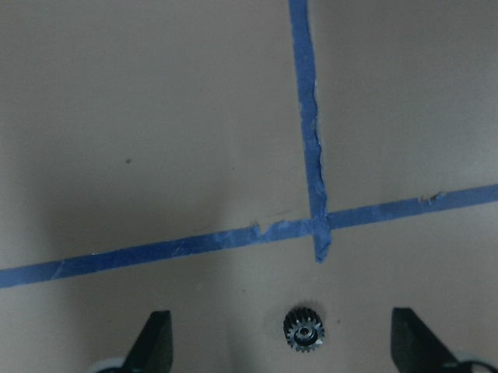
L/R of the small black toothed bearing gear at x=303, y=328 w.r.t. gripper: right
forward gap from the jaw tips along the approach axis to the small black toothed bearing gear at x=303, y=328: 3.8 centimeters
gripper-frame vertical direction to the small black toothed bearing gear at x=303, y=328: down
